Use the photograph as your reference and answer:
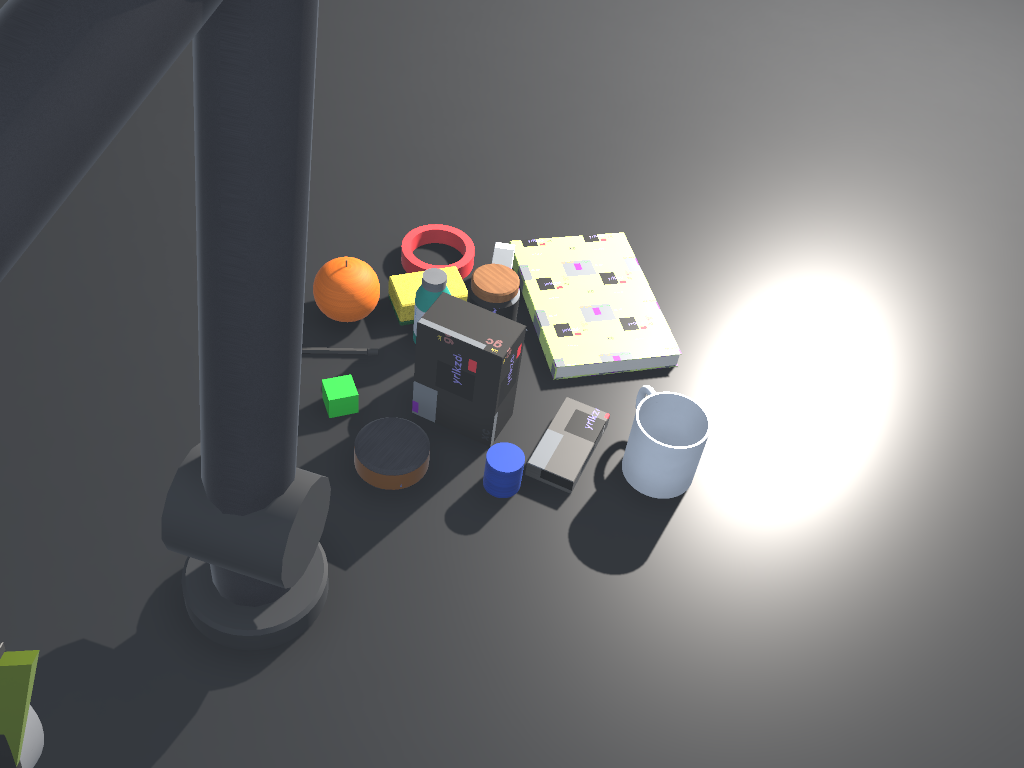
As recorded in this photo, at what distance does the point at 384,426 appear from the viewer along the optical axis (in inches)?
48.91

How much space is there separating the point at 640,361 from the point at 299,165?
68.7cm

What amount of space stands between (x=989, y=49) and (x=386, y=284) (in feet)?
4.446

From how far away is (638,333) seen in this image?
1.411 m

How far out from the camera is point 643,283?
1480 mm

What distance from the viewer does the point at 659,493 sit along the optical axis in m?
1.250

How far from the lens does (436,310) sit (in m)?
1.215

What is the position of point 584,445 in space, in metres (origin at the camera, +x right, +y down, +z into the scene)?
(0.084, 0.072, 1.270)

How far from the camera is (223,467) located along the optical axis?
0.940 m

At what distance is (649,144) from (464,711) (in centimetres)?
102.5

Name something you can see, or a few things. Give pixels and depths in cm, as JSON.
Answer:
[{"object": "pencil", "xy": [340, 351], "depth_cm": 135.5}, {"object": "cylinder", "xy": [503, 470], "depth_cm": 120.2}]

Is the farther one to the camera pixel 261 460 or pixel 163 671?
pixel 163 671

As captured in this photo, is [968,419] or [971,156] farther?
[971,156]

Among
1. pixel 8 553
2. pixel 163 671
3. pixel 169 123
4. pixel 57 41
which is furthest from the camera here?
pixel 169 123

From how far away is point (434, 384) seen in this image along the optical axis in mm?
1254

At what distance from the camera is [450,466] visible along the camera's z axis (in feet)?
4.125

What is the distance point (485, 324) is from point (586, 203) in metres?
0.487

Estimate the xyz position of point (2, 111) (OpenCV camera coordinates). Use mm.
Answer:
(-253, -135, 543)
